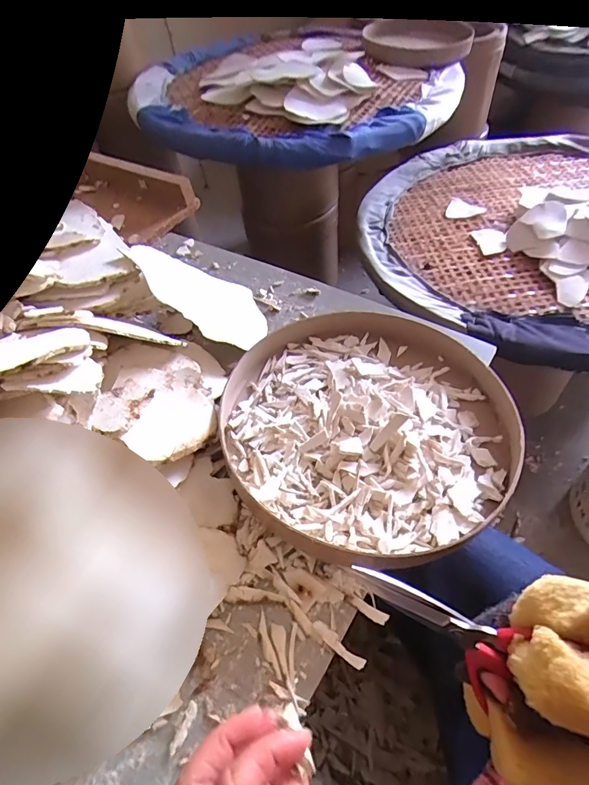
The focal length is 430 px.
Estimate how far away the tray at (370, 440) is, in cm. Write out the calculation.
Opposite edges: (219, 440), (525, 440)
True span ≈ 33.4 cm
Apparent span = 525 - 219 = 306 px
Depth = focal length × true span / apparent span = 430 × 33.4 / 306 = 46.9 cm
